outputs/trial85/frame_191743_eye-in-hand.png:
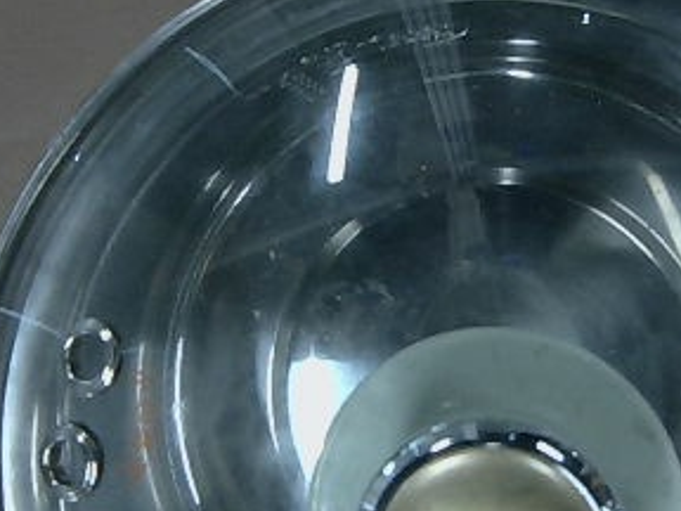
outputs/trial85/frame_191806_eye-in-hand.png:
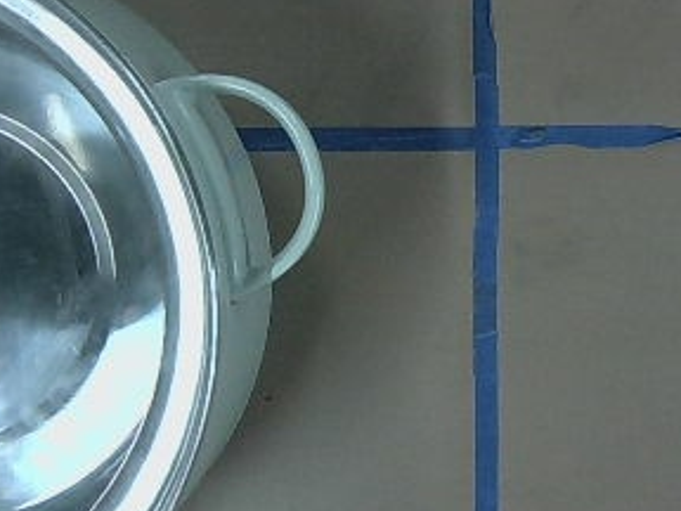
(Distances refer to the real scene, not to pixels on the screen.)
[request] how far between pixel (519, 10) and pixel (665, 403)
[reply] roughly 17.9 centimetres
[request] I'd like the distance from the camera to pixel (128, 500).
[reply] roughly 35.6 centimetres
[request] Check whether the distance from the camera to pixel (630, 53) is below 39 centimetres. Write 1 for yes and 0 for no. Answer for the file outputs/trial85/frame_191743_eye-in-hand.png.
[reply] 1
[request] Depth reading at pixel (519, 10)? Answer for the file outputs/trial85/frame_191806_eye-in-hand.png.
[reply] roughly 45.2 centimetres
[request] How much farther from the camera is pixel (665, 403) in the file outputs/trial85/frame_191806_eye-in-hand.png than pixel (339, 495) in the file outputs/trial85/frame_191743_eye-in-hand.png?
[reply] 25.9 centimetres
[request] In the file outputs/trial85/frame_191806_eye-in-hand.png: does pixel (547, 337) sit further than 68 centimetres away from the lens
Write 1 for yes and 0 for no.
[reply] 0
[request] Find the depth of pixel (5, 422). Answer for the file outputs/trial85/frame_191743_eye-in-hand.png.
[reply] roughly 25.9 centimetres
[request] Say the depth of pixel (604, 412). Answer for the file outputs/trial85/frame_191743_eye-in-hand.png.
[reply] roughly 19.7 centimetres
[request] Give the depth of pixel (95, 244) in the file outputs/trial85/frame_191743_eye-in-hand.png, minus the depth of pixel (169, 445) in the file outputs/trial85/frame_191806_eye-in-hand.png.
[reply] -8.9 centimetres
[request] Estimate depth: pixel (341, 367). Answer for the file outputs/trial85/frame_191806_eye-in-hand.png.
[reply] roughly 47.0 centimetres
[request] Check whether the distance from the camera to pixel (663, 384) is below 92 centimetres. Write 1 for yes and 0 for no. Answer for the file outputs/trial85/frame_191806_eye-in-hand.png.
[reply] 1
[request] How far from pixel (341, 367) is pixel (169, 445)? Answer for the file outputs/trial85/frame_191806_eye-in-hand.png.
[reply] roughly 13.0 centimetres
